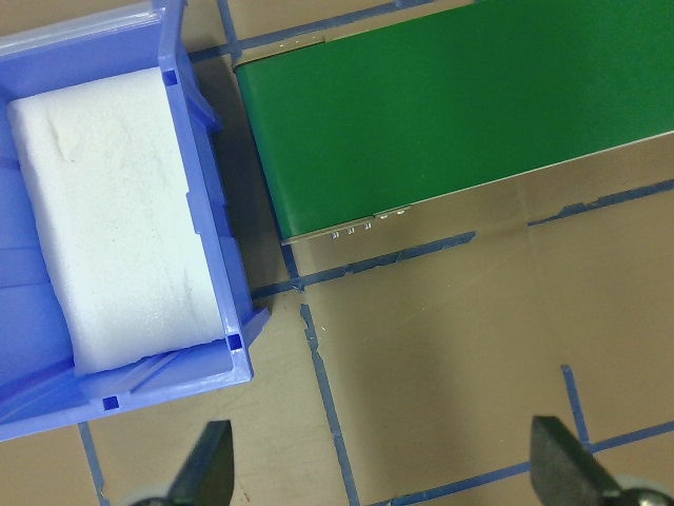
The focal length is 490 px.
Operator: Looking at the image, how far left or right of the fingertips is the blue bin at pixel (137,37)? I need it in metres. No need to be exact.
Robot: 0.18m to the left
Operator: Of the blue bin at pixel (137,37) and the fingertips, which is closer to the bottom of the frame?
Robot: the fingertips
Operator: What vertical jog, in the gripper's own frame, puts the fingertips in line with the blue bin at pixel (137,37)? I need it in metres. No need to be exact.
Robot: 0.21m up
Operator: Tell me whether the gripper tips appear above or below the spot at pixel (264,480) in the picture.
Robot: above
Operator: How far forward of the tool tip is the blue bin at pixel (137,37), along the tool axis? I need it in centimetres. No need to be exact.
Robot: 27cm
